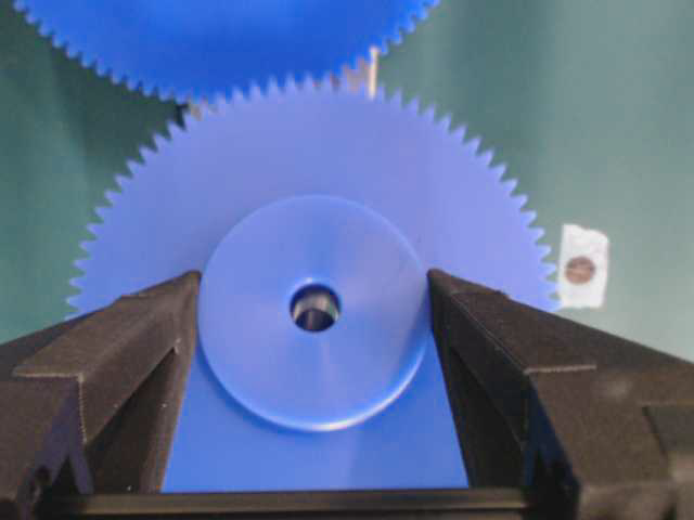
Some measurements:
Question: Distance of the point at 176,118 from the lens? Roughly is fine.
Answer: 25 cm

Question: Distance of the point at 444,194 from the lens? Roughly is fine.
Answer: 17 cm

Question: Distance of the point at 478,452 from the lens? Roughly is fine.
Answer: 12 cm

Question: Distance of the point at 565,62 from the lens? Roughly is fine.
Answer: 25 cm

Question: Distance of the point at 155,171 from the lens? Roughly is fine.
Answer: 17 cm

